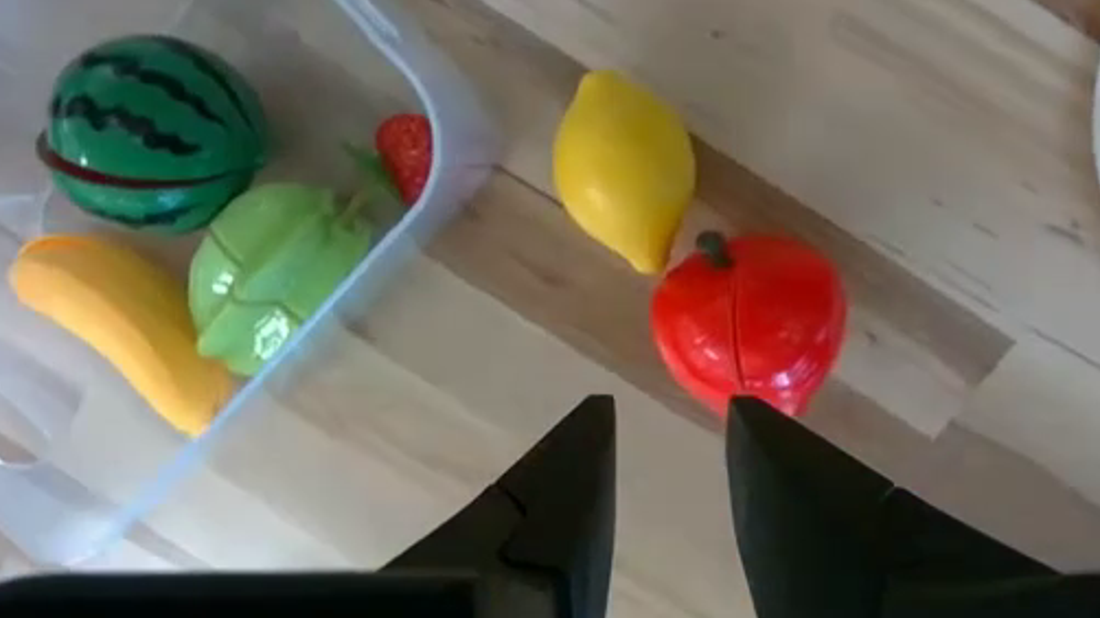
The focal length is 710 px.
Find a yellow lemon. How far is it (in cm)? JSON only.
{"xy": [625, 163], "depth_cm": 20.7}
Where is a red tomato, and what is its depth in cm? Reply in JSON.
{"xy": [752, 299], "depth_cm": 20.6}
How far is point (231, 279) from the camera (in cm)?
22.7
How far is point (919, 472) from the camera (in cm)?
25.4
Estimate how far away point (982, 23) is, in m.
0.219
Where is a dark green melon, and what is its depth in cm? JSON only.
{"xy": [154, 141], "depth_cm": 21.1}
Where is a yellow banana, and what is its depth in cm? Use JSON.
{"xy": [84, 281], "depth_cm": 25.1}
